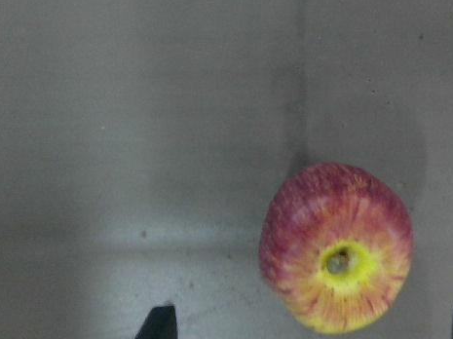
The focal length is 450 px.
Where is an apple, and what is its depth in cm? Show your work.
Pixel: (336, 244)
Opposite edges: (291, 311), (379, 180)
Size in pixels = sqrt((379 - 291)^2 + (311 - 180)^2) = 158 px
Physical size: about 6.4 cm
Distance from the camera = focal length * physical size / size in pixels = 450 * 6.4 / 158 = 18.2 cm
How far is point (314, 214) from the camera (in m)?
0.172
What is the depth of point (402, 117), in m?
0.234
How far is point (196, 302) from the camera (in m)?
0.239
